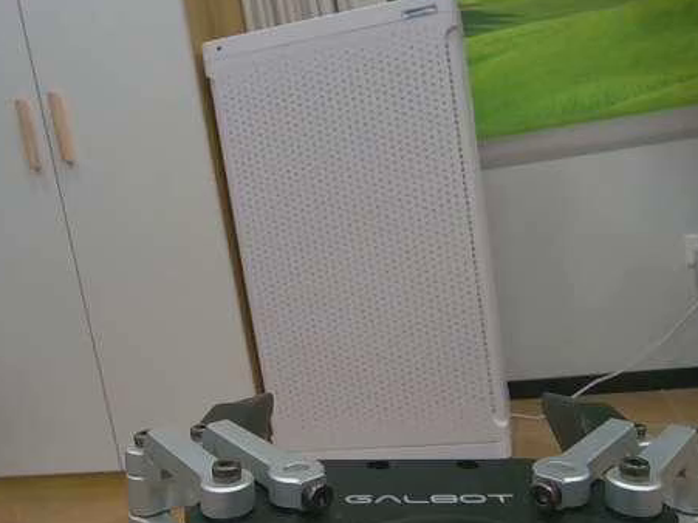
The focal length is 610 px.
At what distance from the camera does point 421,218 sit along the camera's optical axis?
1.283 meters

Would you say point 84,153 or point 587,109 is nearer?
point 84,153

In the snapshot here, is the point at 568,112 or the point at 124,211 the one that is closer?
the point at 124,211

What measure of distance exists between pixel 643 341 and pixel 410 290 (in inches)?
31.51

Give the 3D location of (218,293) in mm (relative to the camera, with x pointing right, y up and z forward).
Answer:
(-296, -73, 1411)

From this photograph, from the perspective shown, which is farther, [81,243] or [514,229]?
[514,229]

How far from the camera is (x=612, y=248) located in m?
1.659

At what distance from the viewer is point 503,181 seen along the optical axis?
66.93 inches

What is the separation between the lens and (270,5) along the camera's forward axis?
1634 mm

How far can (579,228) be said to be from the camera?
1670 mm

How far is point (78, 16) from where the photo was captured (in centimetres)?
137.9

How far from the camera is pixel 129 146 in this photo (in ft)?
4.601

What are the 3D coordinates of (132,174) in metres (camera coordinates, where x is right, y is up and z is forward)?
(-0.491, 0.198, 1.412)

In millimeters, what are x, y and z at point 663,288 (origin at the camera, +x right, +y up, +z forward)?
(867, -75, 1643)

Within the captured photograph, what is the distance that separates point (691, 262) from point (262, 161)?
1.164m

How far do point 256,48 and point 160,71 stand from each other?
8.83 inches

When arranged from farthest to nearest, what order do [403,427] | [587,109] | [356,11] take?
[587,109]
[403,427]
[356,11]

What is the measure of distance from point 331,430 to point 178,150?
72.3cm

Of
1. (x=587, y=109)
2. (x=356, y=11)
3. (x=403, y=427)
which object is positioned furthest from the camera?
(x=587, y=109)

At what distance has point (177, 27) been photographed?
1.334m

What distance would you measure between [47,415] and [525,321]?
1305mm

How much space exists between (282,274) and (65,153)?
0.580m

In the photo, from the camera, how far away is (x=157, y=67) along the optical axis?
1358mm
